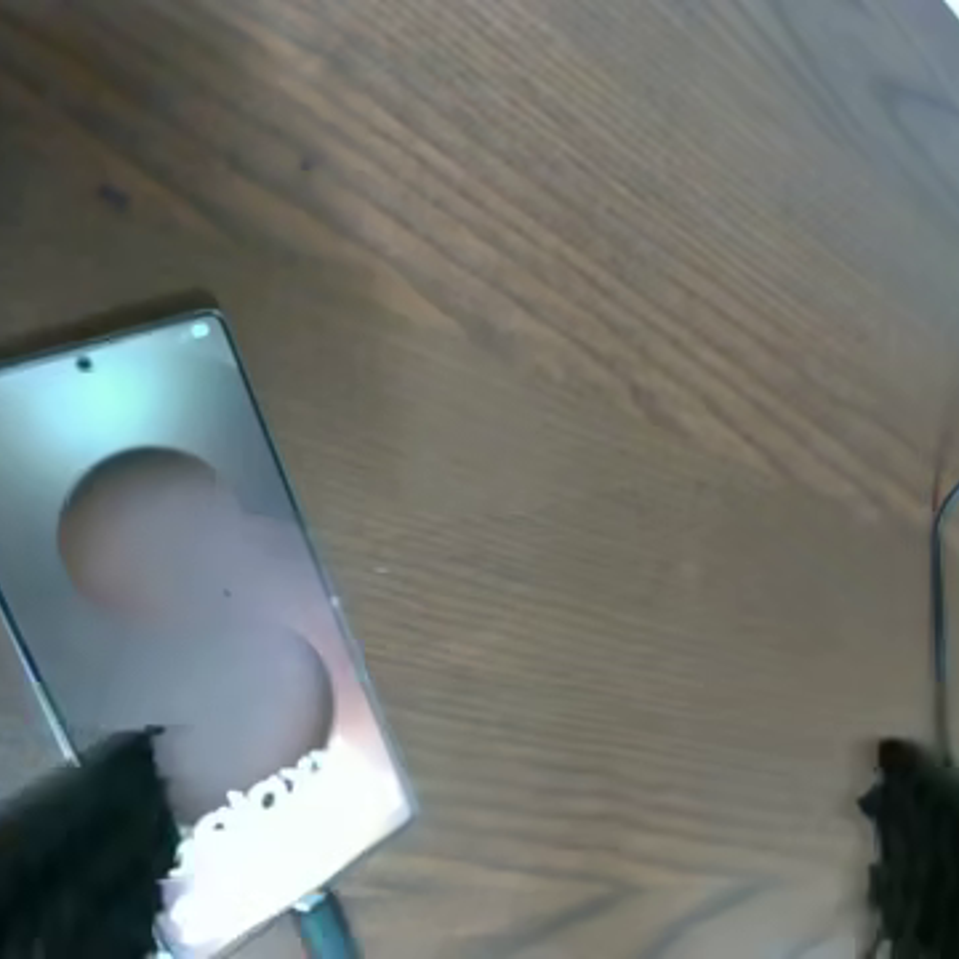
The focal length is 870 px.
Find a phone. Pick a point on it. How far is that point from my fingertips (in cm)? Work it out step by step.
Where the fingertips would meet: pixel (533, 786), depth: about 9.5 cm
Phone: pixel (99, 451), depth: about 21.5 cm
Forward = object depth - fingertip depth = 21.5 - 9.5 = 12.0 cm
Right of the fingertips: about -11.0 cm
Down from the fingertips: about -4.1 cm
Distance = sqrt(forward^2 + right^2 + down^2) = sqrt(12.0^2 + (-11.0)^2 + (-4.1)^2) = 16.8 cm
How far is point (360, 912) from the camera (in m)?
0.262
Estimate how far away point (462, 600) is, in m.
0.292
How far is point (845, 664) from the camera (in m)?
0.430
